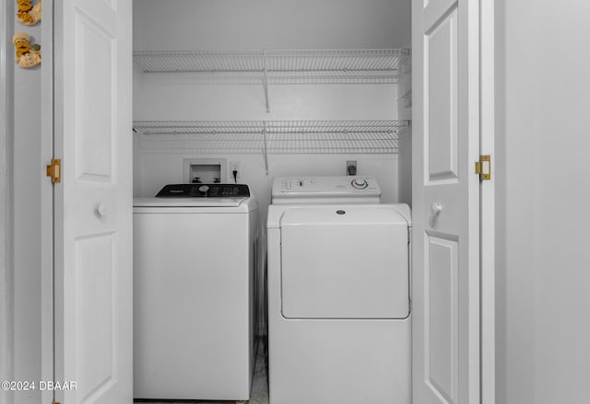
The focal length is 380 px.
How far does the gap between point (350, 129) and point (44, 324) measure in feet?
6.32

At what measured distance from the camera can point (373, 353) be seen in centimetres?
174

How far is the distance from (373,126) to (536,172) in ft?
4.49

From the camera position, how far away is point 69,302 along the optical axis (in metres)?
1.21

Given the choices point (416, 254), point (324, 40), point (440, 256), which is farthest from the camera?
point (324, 40)

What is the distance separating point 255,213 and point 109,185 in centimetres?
88

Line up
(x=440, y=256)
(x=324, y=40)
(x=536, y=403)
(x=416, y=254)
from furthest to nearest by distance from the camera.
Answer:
1. (x=324, y=40)
2. (x=416, y=254)
3. (x=440, y=256)
4. (x=536, y=403)

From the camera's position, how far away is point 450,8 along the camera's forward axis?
1.28m

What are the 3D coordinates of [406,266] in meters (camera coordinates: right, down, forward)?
(0.50, 0.29, 1.73)

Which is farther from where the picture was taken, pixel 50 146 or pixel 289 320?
pixel 289 320

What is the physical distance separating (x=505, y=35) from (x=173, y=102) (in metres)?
2.01

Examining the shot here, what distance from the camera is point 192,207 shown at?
179cm

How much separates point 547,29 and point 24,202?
1702mm

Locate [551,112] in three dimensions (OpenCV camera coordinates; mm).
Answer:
(690, -240, 1026)

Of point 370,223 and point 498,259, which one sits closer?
point 498,259

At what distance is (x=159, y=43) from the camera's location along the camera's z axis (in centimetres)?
256

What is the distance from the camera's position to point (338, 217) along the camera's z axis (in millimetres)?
1773

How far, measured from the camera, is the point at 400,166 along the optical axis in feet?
8.32

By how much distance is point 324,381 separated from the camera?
1750mm

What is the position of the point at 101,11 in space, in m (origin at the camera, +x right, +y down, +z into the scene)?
(-0.71, -0.70, 1.40)

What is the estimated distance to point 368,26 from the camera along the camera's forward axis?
255 centimetres

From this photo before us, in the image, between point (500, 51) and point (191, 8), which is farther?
point (191, 8)

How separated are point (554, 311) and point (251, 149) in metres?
1.94
